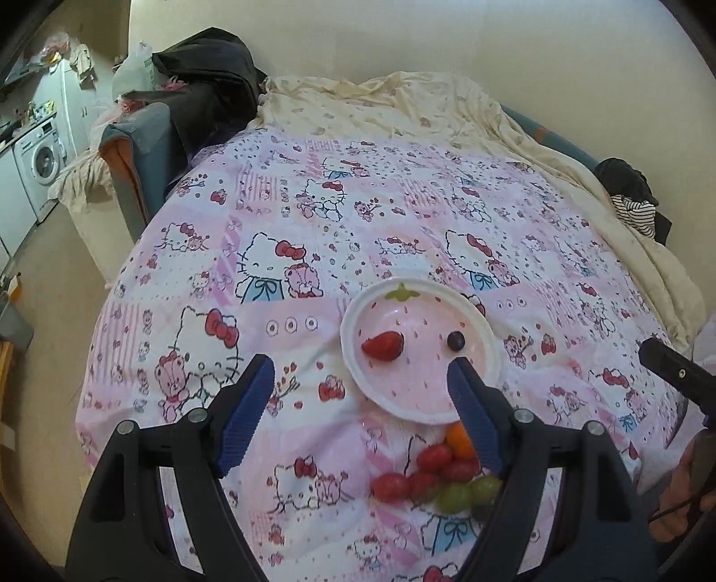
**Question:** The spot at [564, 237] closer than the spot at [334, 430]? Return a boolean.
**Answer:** False

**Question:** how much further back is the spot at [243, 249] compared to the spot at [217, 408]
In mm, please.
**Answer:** 287

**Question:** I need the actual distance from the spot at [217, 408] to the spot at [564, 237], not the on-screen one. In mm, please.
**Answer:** 774

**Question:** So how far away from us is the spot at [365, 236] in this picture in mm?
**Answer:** 445

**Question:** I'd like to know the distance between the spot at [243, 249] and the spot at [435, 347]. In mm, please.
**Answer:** 292

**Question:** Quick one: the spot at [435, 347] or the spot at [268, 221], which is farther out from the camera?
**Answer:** spot at [268, 221]

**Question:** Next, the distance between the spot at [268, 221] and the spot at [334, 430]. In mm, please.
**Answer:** 322

